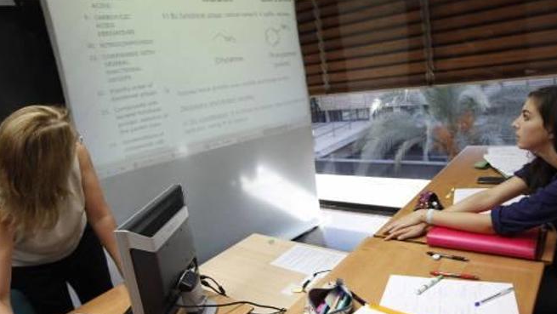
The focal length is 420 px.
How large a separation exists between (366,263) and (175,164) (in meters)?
1.49

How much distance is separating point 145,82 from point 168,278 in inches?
57.3

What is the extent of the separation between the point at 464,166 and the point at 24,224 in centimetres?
253

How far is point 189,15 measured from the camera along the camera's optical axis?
107 inches

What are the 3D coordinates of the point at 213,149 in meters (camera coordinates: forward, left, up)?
(2.90, 0.45, 0.05)

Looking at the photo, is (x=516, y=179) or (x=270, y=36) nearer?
(x=516, y=179)

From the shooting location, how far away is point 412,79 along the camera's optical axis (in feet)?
11.6

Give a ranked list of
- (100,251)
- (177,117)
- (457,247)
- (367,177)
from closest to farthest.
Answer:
(457,247) < (100,251) < (177,117) < (367,177)

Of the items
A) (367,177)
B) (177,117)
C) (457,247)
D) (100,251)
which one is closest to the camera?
(457,247)

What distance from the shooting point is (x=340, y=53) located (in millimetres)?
3853

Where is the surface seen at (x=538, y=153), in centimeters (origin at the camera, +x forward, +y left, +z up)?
(179, -109, 1)

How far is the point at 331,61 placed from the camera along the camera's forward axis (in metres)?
3.94

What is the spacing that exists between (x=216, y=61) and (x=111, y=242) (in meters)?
1.48

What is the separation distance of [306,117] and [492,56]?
4.79 ft

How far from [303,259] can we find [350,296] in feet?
2.37

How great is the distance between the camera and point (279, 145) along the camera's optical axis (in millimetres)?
3382

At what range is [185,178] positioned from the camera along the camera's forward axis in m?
2.77

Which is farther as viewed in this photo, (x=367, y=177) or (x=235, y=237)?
(x=367, y=177)

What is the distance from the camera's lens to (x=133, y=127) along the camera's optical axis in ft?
8.04

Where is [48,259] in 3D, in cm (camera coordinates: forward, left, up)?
(186, 102, -46)

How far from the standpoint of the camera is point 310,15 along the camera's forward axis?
3.94 m

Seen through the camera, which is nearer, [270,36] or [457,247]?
[457,247]

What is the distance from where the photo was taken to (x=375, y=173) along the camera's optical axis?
13.9 feet
